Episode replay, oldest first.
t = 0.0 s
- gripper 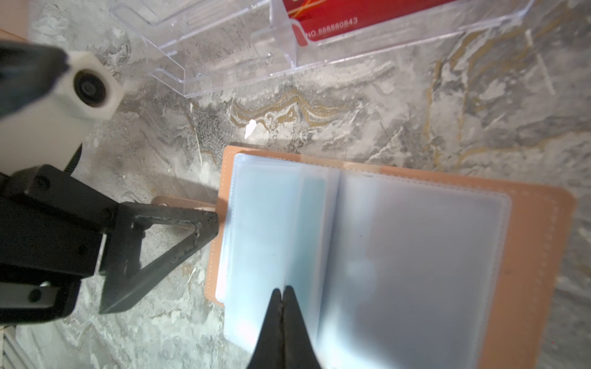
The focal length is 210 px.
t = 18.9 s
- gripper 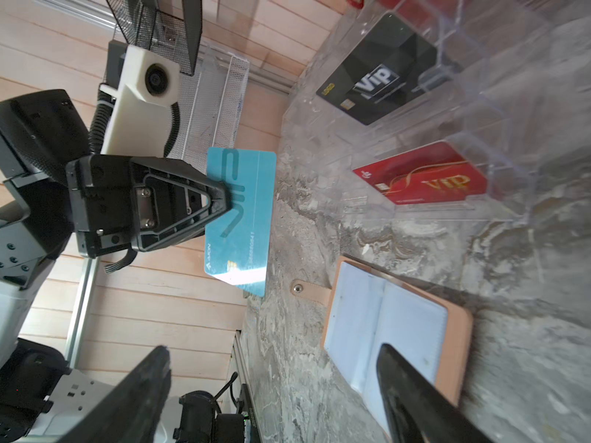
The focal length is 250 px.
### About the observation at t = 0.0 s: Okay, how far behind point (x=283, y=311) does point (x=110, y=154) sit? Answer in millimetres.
146 mm

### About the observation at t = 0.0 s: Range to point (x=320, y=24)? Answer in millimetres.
108 mm

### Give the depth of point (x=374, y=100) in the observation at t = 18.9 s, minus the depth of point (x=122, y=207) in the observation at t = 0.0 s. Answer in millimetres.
43 mm

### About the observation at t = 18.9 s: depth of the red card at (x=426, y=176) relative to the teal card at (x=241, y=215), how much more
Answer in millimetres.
23 mm

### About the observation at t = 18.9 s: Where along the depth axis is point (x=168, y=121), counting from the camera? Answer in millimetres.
197 mm

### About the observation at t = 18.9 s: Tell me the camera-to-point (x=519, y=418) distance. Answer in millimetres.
134 mm

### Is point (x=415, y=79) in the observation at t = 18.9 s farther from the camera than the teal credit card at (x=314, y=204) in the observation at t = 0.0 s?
yes

